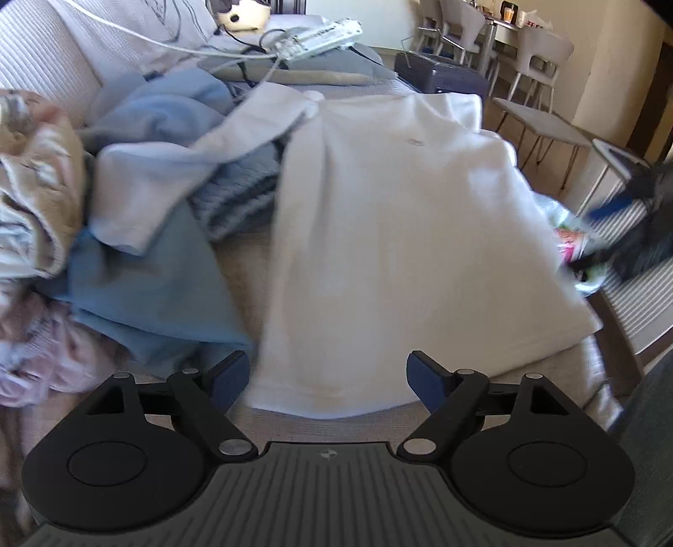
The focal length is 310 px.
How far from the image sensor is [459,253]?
9.39 inches

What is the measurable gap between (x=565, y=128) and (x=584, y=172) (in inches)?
30.57

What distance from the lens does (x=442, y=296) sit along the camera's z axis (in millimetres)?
224

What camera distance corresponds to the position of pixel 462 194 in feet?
0.933

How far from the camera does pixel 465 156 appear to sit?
1.075ft

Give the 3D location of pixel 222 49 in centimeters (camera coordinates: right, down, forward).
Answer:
(-35.7, -78.4, 81.2)

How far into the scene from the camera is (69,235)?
0.443ft

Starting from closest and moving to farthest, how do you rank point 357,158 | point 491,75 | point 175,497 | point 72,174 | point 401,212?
1. point 175,497
2. point 72,174
3. point 401,212
4. point 357,158
5. point 491,75

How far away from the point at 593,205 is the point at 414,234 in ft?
2.131

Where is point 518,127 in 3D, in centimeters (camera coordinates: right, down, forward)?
(86.3, -69.3, 111.2)

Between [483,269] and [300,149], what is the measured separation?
19.3 centimetres

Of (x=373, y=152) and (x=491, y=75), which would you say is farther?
(x=491, y=75)

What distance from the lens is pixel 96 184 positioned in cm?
18.6

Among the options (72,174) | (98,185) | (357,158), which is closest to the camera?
(72,174)

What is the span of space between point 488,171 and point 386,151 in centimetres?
12.0

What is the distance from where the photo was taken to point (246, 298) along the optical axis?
9.20 inches

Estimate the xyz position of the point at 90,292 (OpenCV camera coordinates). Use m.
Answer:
(-0.153, 0.008, 0.161)

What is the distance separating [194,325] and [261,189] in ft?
0.426

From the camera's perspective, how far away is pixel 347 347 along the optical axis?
0.204m

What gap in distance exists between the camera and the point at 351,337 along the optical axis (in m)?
0.207

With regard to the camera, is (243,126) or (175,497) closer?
(175,497)

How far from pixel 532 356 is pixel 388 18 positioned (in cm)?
361.3

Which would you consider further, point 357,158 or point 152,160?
point 357,158
